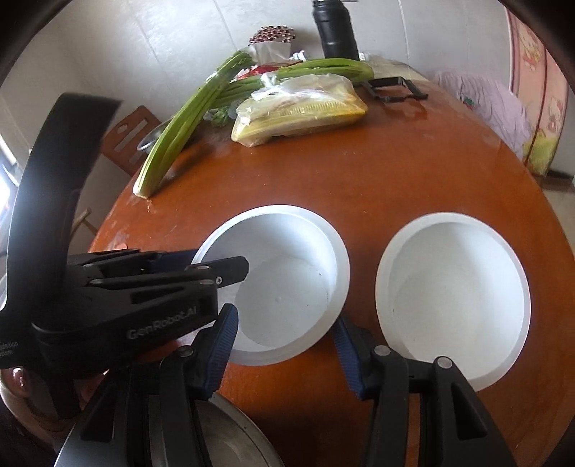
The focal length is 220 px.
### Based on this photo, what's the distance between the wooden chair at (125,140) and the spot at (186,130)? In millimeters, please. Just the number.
891

